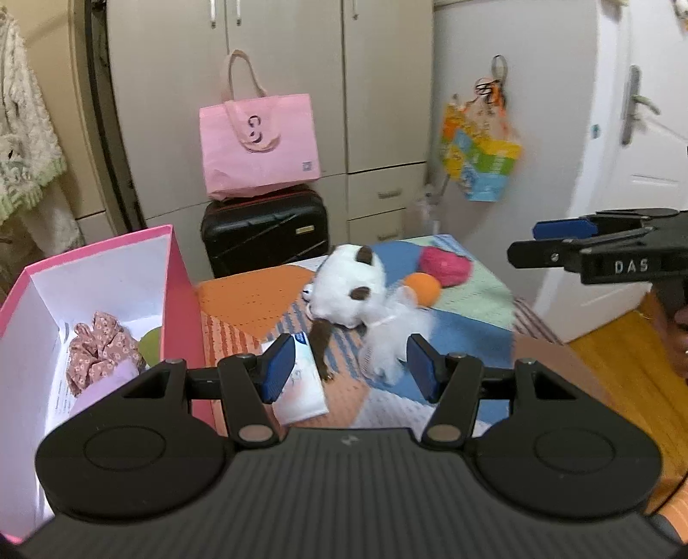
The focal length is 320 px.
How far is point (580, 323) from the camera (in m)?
0.98
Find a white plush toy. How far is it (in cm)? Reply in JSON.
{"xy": [348, 293], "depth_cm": 29.0}
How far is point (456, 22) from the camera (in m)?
0.80
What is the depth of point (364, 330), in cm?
31.7
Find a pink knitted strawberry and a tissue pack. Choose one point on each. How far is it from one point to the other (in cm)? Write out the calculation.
Pink knitted strawberry: pixel (445, 265), depth ≈ 35.2 cm
Tissue pack: pixel (300, 387), depth ≈ 23.0 cm
Difference across the image ≈ 17.3 cm
Depth difference = 35.2 - 23.0 = 12.2 cm
Straight-line distance = √(difference across the image² + depth difference²) = √(17.3² + 12.2²) = 21.2 cm
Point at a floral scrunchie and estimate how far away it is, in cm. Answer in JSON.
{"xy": [100, 348], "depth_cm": 23.9}
